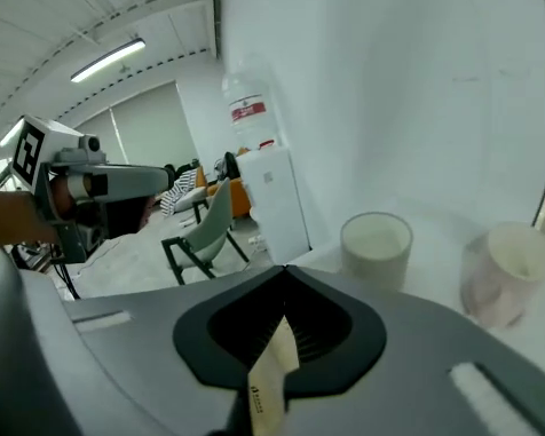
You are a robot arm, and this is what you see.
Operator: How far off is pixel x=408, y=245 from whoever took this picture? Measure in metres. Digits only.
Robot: 0.16
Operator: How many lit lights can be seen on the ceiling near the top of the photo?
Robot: There is one long lit light on the ceiling.
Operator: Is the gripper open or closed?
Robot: The gripper looks closed, with its dark jaws together around a thin pale object.
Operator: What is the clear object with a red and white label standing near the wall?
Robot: A large water bottle
